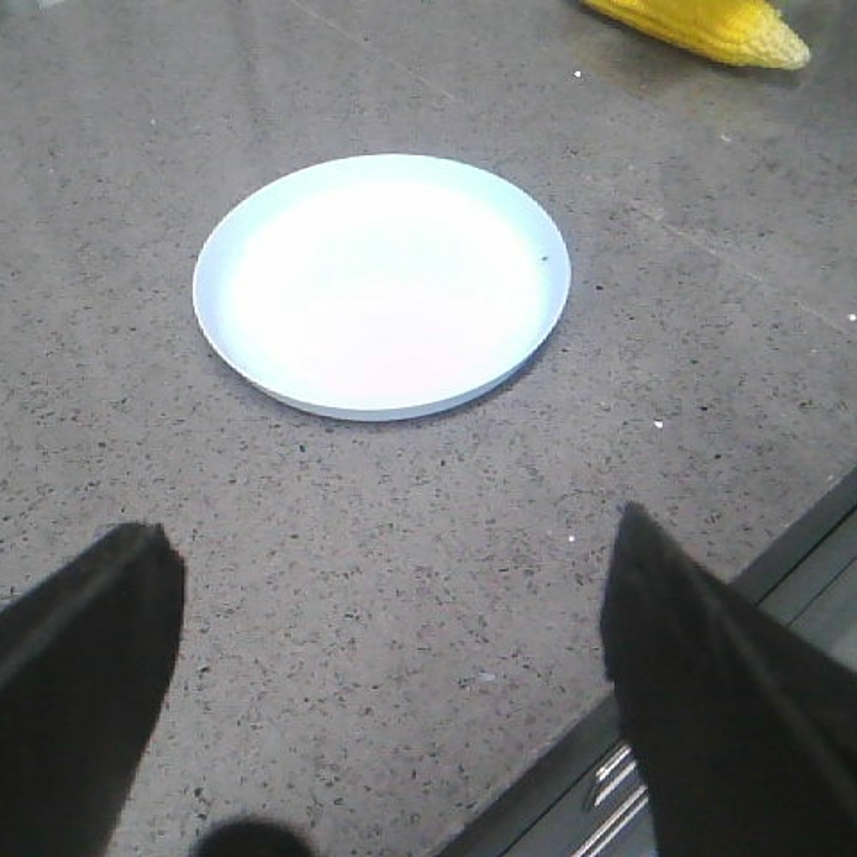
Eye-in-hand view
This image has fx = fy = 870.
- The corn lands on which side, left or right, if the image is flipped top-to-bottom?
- right
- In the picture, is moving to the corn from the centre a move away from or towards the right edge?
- towards
